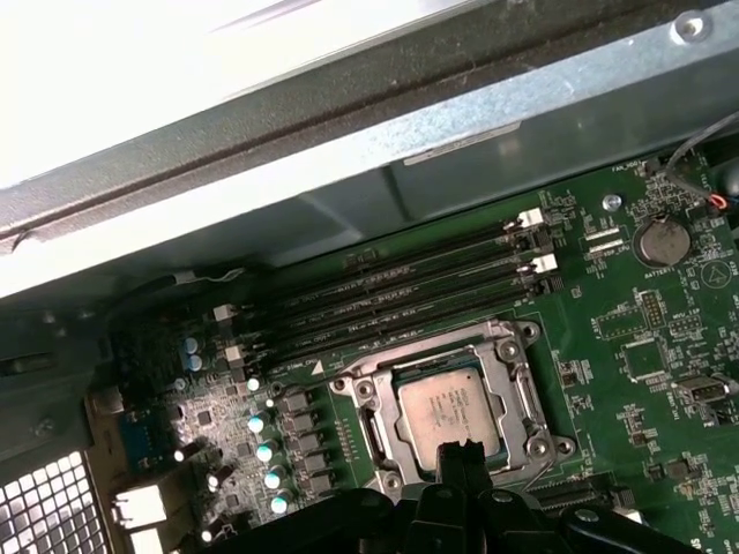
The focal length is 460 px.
| the spot at pixel 194,500 observed depth (centimeters) | 23.5 |
| far object the spot at pixel 277,262 vs the spot at pixel 20,238 | spot at pixel 277,262 |
| Euclidean the spot at pixel 114,330–the spot at pixel 20,238 (centimeters) | 17.8 |
| the spot at pixel 320,221 depth estimate (centimeters) | 16.2 |
| the spot at pixel 341,173 camera depth (centimeters) | 7.4 |
| the spot at pixel 586,202 vs the spot at pixel 114,330 farther | spot at pixel 114,330 |
| the spot at pixel 277,262 to the spot at pixel 194,500 straight line (centimeters) | 13.1 |
